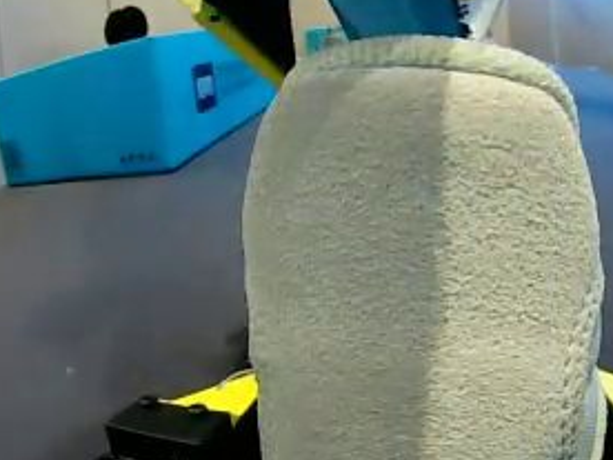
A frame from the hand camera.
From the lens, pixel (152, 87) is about 0.45 m away.
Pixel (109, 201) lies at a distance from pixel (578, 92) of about 0.68 m.
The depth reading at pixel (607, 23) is 1.70 m.
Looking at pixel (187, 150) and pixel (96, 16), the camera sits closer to pixel (187, 150).
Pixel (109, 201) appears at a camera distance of 0.43 m.
